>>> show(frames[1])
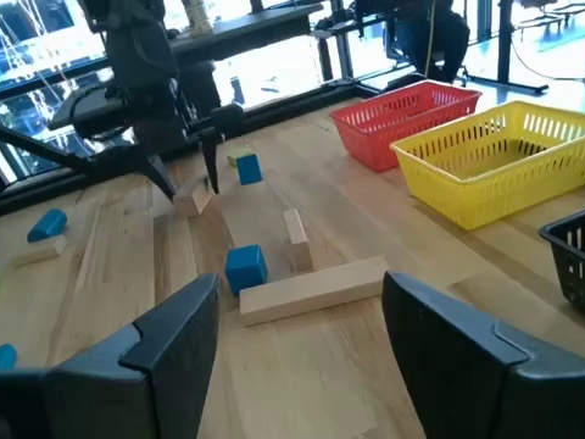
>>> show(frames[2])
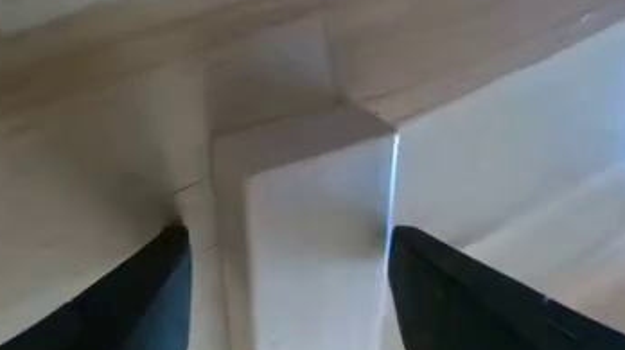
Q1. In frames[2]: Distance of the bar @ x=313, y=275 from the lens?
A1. 4.1 inches

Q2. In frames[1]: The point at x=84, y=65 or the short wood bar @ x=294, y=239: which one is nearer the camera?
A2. the short wood bar @ x=294, y=239

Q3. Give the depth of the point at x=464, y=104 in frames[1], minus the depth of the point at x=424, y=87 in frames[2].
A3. 13.6 inches

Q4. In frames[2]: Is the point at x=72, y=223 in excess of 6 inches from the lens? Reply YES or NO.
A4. NO

